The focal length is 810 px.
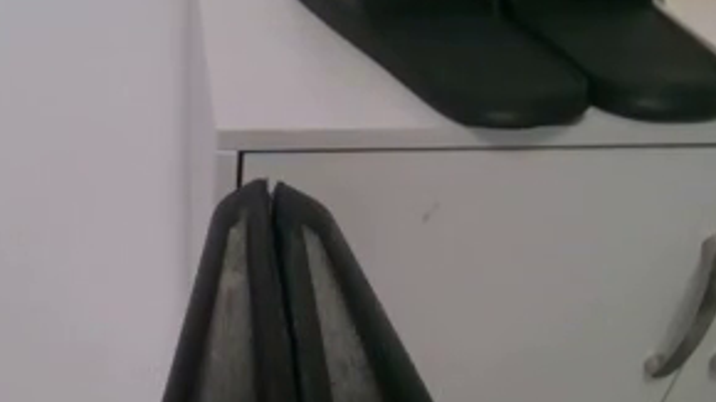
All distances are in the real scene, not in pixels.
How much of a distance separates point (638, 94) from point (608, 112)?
0.013 metres

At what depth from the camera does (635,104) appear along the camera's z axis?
0.342 meters

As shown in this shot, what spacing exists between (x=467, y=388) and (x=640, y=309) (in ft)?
0.292

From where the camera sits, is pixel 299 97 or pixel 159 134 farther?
pixel 159 134

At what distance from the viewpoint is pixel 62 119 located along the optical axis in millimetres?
562

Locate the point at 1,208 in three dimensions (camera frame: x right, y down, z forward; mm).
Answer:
(-279, 5, 587)

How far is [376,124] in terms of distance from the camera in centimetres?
31.1

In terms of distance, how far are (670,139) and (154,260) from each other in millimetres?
421

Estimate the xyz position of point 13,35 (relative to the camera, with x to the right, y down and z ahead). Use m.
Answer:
(-0.237, -0.115, 0.523)

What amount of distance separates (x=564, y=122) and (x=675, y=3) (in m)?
0.137

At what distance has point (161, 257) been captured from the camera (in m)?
0.646

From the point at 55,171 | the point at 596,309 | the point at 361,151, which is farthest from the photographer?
the point at 55,171

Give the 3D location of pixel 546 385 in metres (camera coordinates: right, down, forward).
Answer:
(0.094, 0.095, 0.428)

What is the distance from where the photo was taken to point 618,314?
40.7cm

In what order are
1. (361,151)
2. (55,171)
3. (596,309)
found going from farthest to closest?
(55,171), (596,309), (361,151)

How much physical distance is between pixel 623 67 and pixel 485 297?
11.3 centimetres

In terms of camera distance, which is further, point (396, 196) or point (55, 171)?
point (55, 171)

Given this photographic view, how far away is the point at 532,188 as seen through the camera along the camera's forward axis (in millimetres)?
348

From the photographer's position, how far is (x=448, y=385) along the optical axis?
1.342 feet

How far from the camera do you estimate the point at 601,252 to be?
1.247ft

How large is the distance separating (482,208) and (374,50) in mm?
82

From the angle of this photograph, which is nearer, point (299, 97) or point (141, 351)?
point (299, 97)

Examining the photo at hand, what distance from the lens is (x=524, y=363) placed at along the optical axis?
16.29 inches
